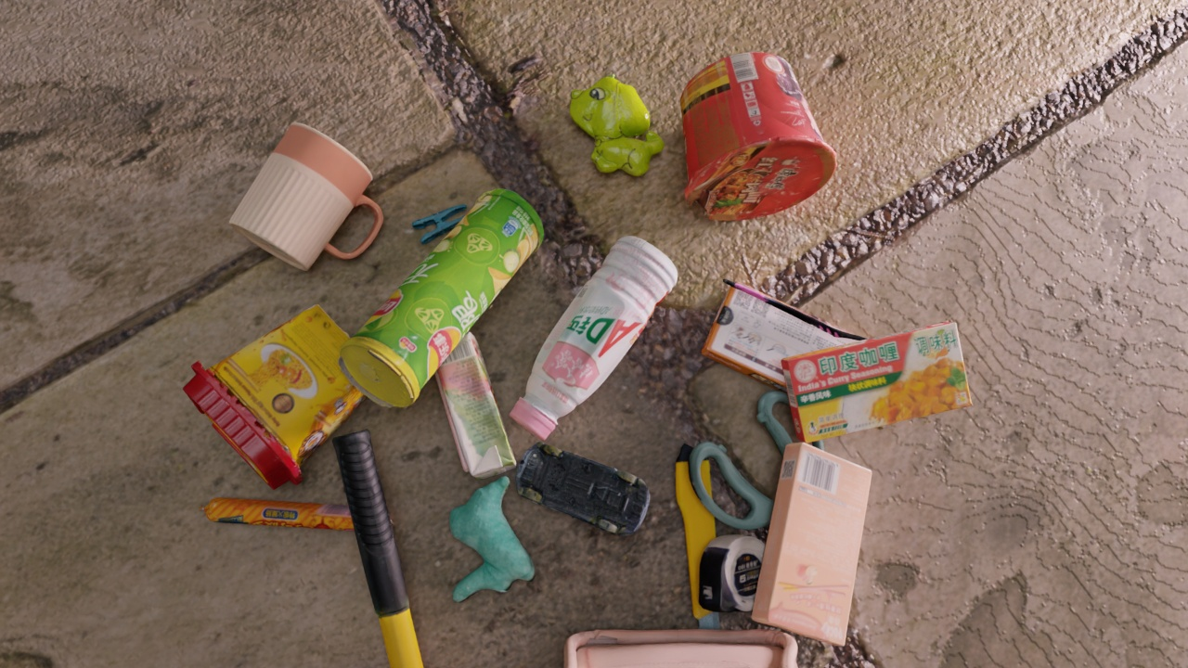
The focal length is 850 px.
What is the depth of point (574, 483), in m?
0.734
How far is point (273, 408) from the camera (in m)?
0.660
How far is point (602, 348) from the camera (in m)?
0.734
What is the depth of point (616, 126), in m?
0.819
